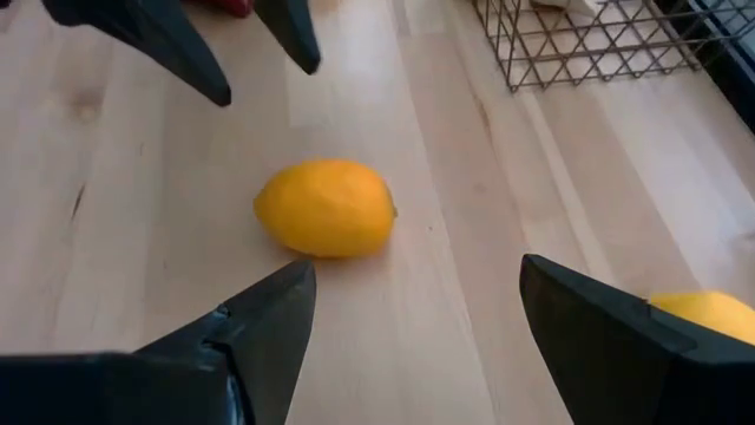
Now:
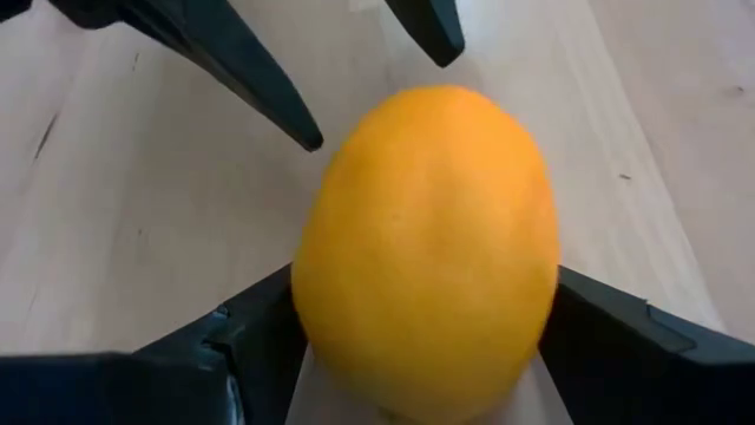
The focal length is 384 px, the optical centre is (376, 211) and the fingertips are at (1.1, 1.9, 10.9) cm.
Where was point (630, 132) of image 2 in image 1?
[434, 204]
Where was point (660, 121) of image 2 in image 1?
[447, 199]
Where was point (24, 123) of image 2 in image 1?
[57, 190]
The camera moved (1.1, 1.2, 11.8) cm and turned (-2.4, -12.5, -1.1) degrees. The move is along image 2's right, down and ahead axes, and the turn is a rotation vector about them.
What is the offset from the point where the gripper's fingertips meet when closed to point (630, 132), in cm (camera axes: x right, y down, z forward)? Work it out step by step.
In image 1: (434, 204)
Lens distortion: small
Corrected for the turn = (434, 204) rotated by (2.4, 12.5, 1.1) degrees = (525, 189)
Disparity in x = 525 − 630 = -105 px
Pixels from centre = 525 − 376 = 149 px
Depth = (focal length × move right − pixels from centre × move ahead) / disparity = (384 × 1.1 − 149 × 11.8) / (-105) = (422.4 − 1758.2) / (-105) = -1335.8 / (-105) = 12.7 cm
Right of the camera = (x − centre x) × depth / focal length = (630 − 376) × 12.7 / 384 = 8.4 cm
Down from the camera = (y − centre y) × depth / focal length = (132 − 211) × 12.7 / 384 = -2.6 cm
From the fingertips = (right, down, depth) − fingertips = (8.4, -2.6, 12.7) − (1.1, 1.9, 10.9) = (7.3, -4.5, 1.8) cm
Would closing now pinch that exact spot? no
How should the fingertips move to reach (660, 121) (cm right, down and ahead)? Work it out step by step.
In image 1: (447, 199)
Lens distortion: small
Corrected for the turn = (447, 199) rotated by (2.4, 12.5, 1.1) degrees = (539, 184)
Disparity in x = 539 − 660 = -121 px
Pixels from centre = 539 − 376 = 163 px
Depth = (focal length × move right − pixels from centre × move ahead) / disparity = (384 × 1.1 − 163 × 11.8) / (-121) = (422.4 − 1923.4) / (-121) = -1501 / (-121) = 12.4 cm
Right of the camera ≈ 9.3 cm
Down from the camera ≈ -3.0 cm
From the fingertips = (right, down, depth) − fingertips = (9.3, -3.0, 12.4) − (1.1, 1.9, 10.9) = (8.2, -4.9, 1.5) cm
Would closing now pinch that exact spot? no
